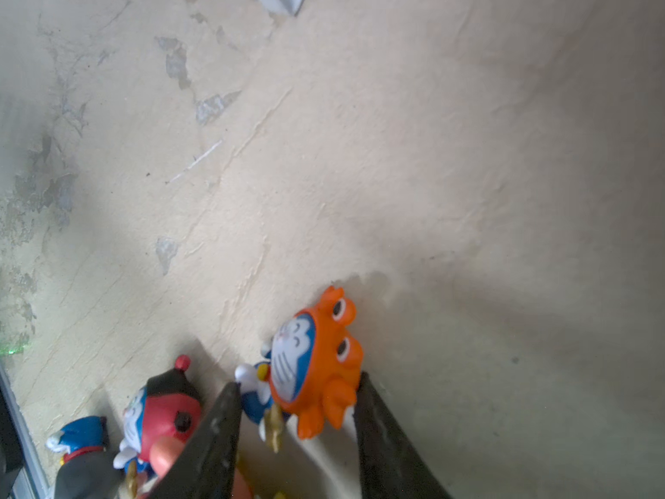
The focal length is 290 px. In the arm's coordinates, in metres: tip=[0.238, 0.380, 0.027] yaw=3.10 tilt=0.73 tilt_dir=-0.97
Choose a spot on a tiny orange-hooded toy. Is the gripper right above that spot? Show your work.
Tiny orange-hooded toy: at (315, 362)
Spot straight below the gripper: (295, 402)
Error right in the image ~ 0.012 m
Error up in the image ~ 0.017 m
Image right, in the arm's axes = (cos(yaw), sin(yaw)) = (cos(3.10), sin(3.10)) = (-0.999, 0.042)
Image up, in the arm's axes = (-sin(yaw), cos(yaw)) = (-0.042, -0.999)
Move = error right * image right + error up * image up = 0.012 * (-0.999, 0.042) + 0.017 * (-0.042, -0.999) = (-0.013, -0.016) m
Target = tip + move = (0.238, 0.380) + (-0.013, -0.016) = (0.225, 0.364) m
Distance to move = sqrt((-0.013)**2 + (-0.016)**2) = 0.021 m
Lined up (within 0.02 m)? 0.021 >= 0.02, so no
